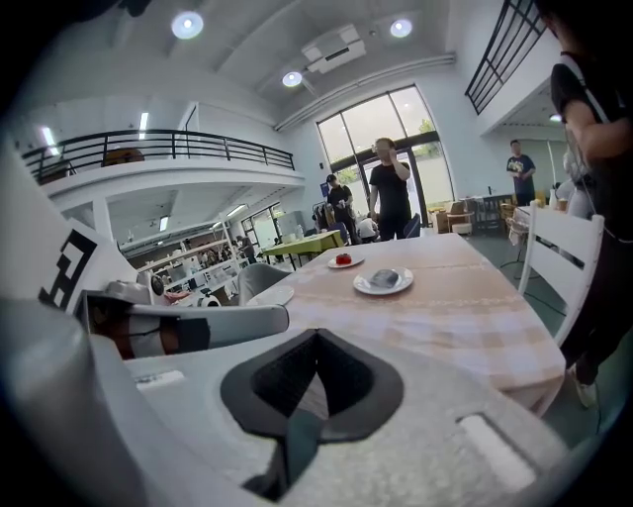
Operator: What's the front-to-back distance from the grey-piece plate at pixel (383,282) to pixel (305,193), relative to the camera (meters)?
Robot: 4.49 m.
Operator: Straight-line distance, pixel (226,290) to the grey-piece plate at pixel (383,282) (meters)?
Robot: 3.24 m.
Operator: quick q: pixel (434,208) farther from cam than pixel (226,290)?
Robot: Yes.
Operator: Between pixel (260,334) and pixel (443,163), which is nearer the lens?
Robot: Pixel (260,334).
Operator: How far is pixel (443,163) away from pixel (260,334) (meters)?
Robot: 5.05 m.
